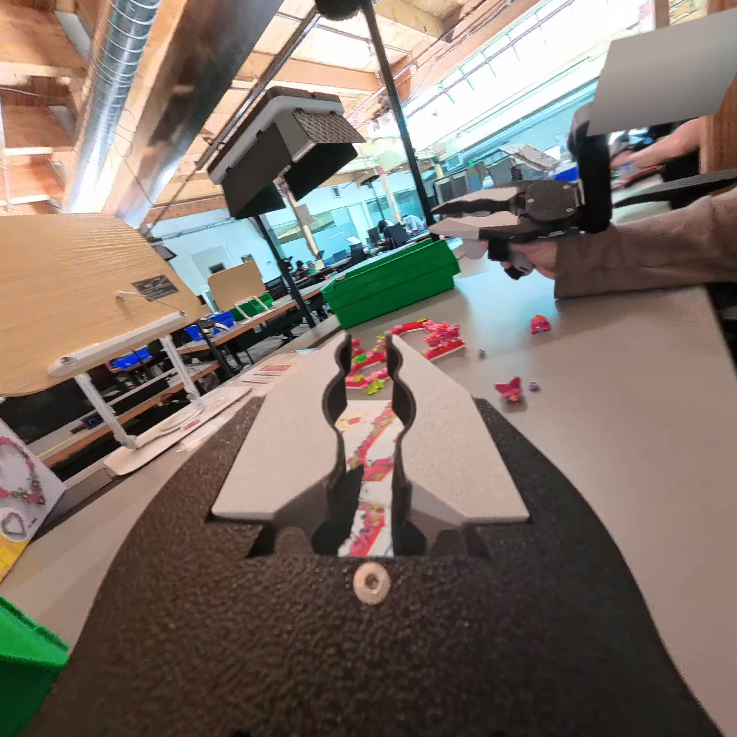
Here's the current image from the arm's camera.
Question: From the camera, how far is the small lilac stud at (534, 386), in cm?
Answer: 25.0 centimetres.

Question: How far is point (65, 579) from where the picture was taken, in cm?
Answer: It's roughly 27.0 centimetres from the lens.

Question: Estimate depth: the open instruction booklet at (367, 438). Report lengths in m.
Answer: Approximately 0.272 metres.

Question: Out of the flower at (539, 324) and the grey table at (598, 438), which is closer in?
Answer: the grey table

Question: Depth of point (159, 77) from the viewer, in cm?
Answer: Somewhere near 272.5 centimetres.

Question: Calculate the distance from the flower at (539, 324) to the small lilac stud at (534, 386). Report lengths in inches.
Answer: Around 4.6 inches.

